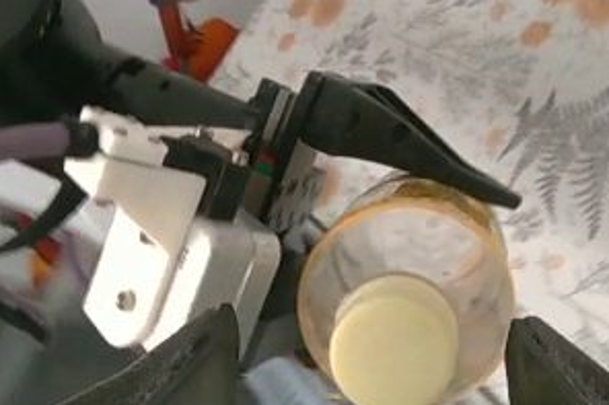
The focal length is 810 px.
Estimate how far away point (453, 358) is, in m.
0.186
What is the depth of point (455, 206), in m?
0.236
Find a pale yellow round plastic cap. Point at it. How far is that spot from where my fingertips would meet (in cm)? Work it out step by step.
Where the fingertips would meet: pixel (371, 329), depth: about 14.9 cm
Pale yellow round plastic cap: pixel (391, 350), depth: about 18.6 cm
Ahead = object depth - fingertip depth = 18.6 - 14.9 = 3.7 cm
Right of the fingertips: about 0.4 cm
Down from the fingertips: about 1.0 cm
Straight-line distance = sqrt(ahead^2 + right^2 + down^2) = sqrt(3.7^2 + 0.4^2 + 1.0^2) = 3.9 cm
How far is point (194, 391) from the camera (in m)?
0.112
